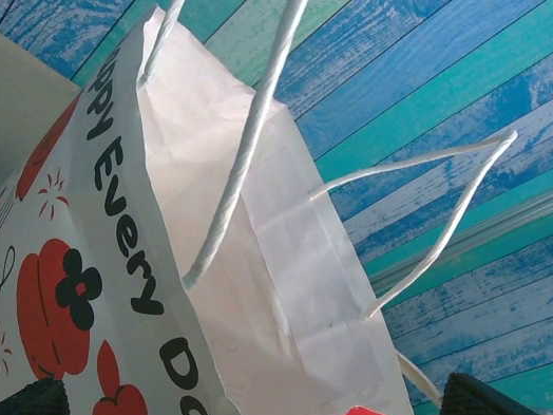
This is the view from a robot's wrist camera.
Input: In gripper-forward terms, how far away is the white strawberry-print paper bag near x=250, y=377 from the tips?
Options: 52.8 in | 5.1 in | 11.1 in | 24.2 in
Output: 5.1 in
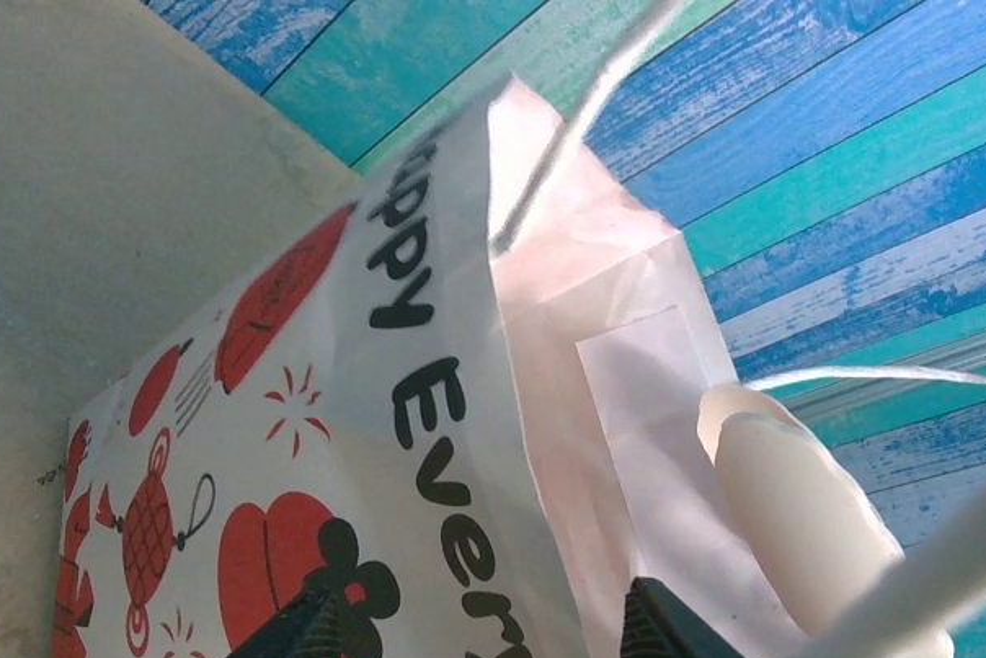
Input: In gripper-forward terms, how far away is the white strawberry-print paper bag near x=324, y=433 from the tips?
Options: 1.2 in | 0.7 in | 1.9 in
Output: 1.9 in
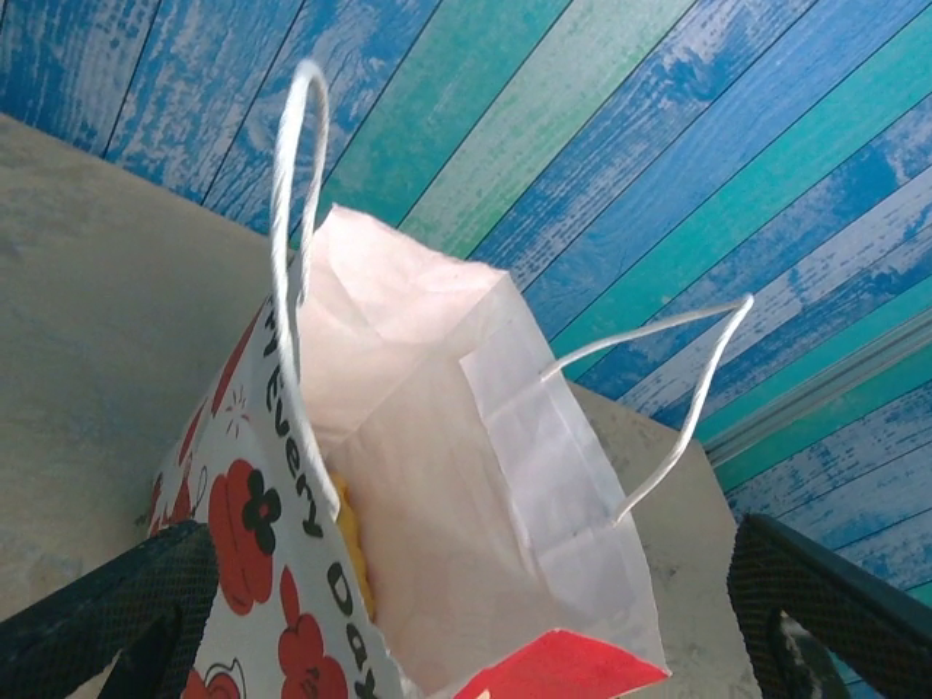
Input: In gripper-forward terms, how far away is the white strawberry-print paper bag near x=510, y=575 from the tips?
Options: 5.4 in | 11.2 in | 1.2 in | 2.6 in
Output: 5.4 in
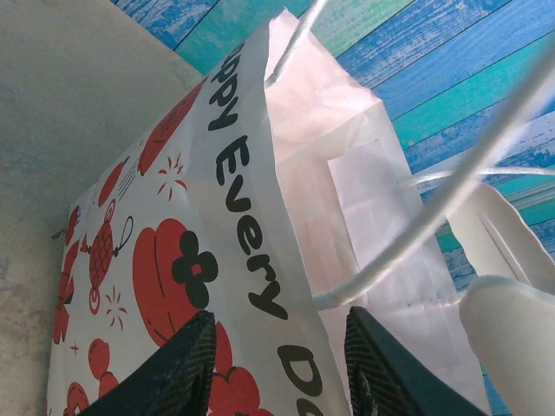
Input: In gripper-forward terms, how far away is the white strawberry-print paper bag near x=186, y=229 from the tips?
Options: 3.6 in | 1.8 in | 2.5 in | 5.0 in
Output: 1.8 in
